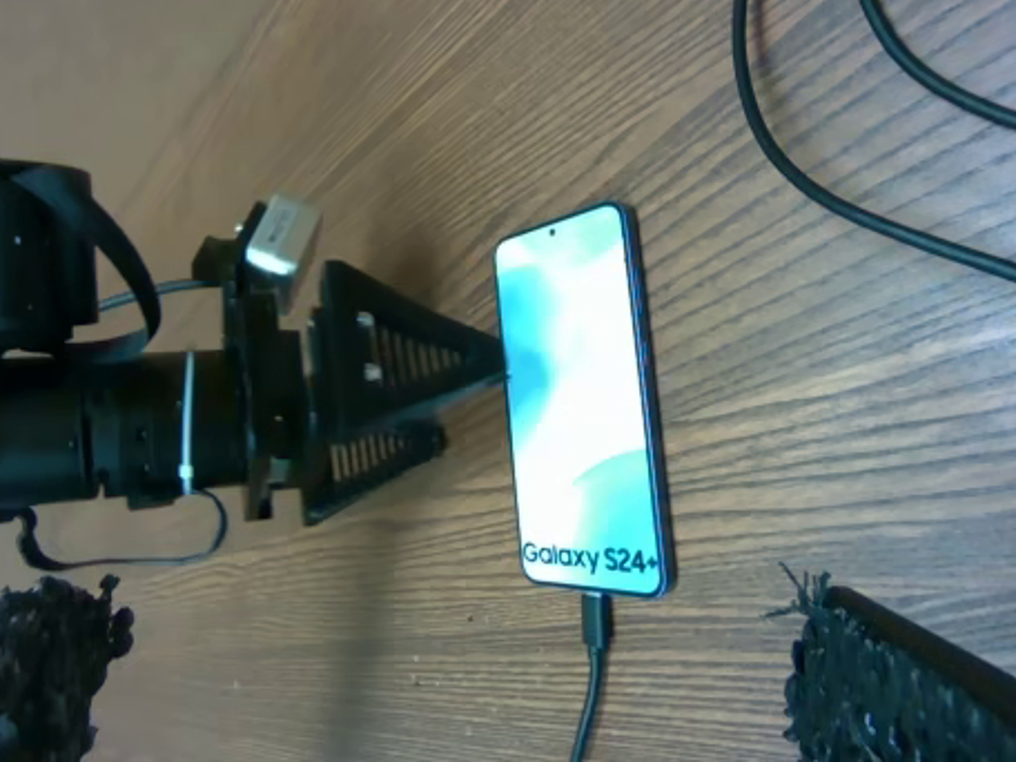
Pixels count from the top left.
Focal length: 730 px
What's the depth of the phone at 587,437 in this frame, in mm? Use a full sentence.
From where the picture was taken, the phone at 587,437 is about 302 millimetres away.

